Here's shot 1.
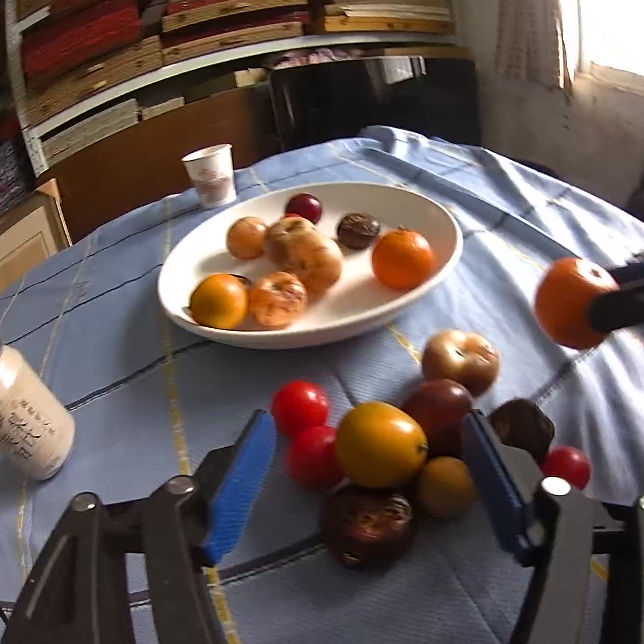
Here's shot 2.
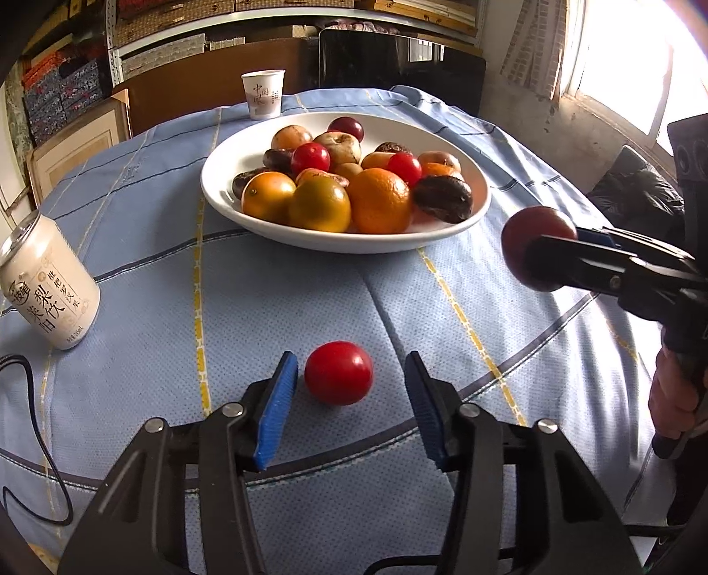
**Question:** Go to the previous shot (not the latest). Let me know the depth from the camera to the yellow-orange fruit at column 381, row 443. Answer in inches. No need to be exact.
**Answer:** 5in

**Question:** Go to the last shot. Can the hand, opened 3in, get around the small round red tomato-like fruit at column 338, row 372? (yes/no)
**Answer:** yes

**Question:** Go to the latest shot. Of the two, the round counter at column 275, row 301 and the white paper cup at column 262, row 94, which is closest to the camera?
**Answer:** the round counter

